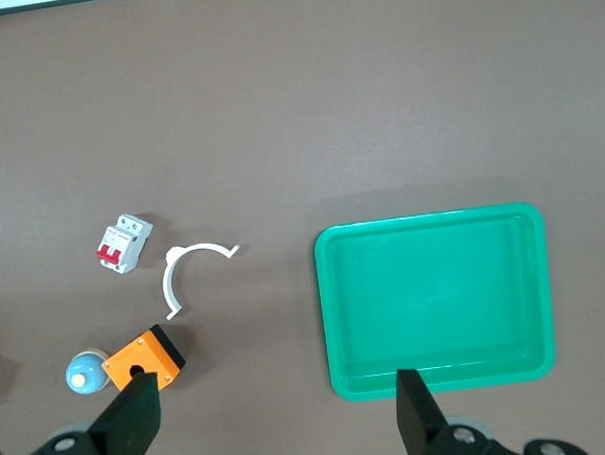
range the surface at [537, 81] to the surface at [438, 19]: 17.2 centimeters
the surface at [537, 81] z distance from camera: 59.1 centimeters
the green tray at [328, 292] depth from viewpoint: 59.3 centimeters
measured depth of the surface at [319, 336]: 62.4 centimeters
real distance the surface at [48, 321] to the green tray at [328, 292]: 44.3 centimeters
